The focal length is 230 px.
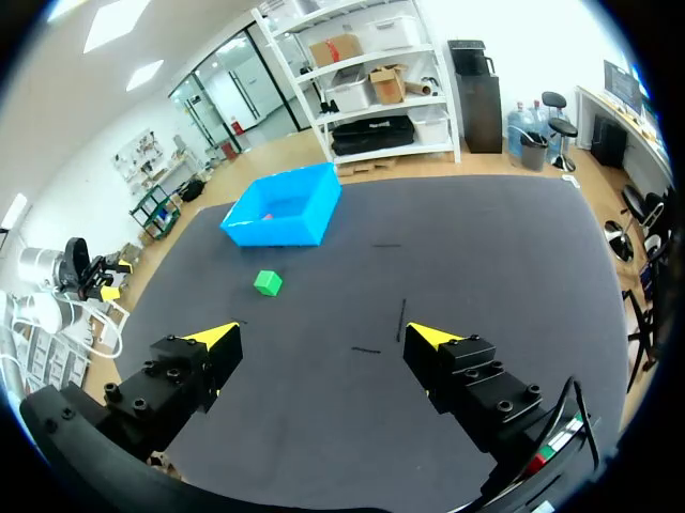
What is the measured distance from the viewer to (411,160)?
1.746 metres

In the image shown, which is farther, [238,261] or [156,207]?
[156,207]

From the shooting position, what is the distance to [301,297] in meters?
0.342

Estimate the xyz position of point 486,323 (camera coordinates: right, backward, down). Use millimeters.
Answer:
(183, -210, 87)

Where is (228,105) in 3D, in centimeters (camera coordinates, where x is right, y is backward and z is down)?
(-190.4, -330.0, -269.6)

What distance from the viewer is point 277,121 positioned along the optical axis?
346.1cm

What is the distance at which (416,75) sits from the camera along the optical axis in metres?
1.394

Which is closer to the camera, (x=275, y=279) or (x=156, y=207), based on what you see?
(x=275, y=279)

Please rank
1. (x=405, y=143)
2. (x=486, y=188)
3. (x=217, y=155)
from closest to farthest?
(x=486, y=188) → (x=405, y=143) → (x=217, y=155)

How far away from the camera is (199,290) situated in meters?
0.457

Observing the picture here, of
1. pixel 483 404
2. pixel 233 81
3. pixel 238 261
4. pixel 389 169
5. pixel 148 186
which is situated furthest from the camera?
pixel 148 186

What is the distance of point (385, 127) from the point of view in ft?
5.471

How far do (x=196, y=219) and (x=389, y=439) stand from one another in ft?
2.859

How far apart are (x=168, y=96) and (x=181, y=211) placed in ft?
9.175

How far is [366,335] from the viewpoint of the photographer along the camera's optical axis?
0.870ft

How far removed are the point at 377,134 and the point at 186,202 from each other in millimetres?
3602

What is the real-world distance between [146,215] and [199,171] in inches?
53.61

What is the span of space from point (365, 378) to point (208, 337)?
8.13 inches

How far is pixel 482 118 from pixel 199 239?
6.494ft

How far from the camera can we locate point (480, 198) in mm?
330

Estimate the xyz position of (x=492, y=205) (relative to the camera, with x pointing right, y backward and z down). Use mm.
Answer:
(276, -309, -74)

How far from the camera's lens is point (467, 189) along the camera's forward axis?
0.354 meters

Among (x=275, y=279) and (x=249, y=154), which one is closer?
(x=275, y=279)
